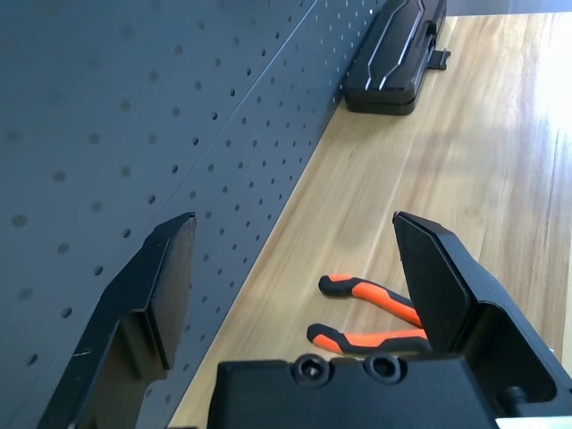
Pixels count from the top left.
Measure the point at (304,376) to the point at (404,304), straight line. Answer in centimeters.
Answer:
Best guess: 23.8 centimeters.
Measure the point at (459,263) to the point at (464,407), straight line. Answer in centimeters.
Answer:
Best guess: 4.4 centimeters.
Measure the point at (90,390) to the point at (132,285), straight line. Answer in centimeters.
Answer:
Best guess: 2.6 centimeters.
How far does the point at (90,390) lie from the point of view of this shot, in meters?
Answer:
I'd estimate 0.063 meters.
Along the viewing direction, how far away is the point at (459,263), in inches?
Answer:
Its depth is about 3.6 inches.
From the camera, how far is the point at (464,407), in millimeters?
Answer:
Roughly 56 millimeters from the viewpoint.
